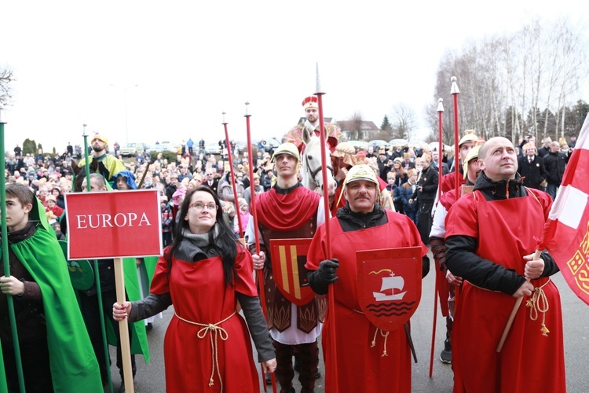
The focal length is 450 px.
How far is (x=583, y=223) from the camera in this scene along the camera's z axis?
2.26 m

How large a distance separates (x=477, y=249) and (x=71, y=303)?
107 inches

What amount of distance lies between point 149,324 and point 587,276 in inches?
182

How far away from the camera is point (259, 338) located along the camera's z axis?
2.67 meters

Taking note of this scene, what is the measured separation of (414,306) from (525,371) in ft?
2.47

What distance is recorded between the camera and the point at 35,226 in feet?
10.2

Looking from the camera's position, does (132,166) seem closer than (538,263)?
No

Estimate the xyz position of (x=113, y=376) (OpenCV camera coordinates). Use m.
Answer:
(-1.72, 1.71, 4.30)

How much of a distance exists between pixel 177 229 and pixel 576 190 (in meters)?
2.22

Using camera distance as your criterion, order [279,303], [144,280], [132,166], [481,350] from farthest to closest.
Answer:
[132,166] → [144,280] → [279,303] → [481,350]

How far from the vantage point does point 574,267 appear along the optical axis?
2242 mm

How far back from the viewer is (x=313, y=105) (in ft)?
19.0

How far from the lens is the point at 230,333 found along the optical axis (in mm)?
2604

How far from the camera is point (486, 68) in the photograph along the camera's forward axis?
33875mm

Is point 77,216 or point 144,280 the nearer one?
point 77,216

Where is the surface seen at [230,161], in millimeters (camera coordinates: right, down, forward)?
(-493, -269, 3482)

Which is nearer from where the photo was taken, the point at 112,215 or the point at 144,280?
the point at 112,215

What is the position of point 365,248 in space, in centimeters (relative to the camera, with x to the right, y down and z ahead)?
(44, 32, 280)

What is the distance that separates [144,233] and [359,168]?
1.40 m

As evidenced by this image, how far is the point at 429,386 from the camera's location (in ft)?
12.6

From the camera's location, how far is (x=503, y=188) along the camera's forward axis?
277 centimetres

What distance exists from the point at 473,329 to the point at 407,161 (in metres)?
12.2

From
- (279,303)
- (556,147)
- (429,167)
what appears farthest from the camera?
(556,147)
